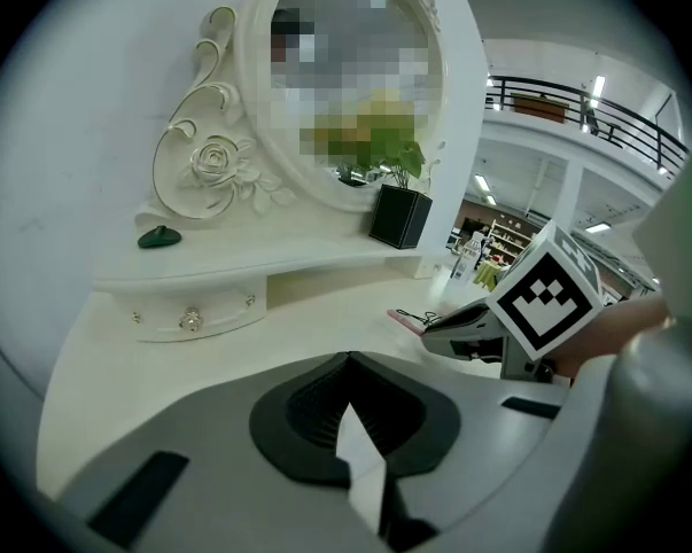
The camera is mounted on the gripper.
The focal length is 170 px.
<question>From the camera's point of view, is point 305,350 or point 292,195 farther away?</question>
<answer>point 292,195</answer>
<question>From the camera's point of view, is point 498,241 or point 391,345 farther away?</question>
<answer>point 498,241</answer>
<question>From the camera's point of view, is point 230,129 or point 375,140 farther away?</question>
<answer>point 375,140</answer>
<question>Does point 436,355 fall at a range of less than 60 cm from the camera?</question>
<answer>yes</answer>
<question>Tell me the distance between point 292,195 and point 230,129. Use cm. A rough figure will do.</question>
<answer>around 14 cm</answer>
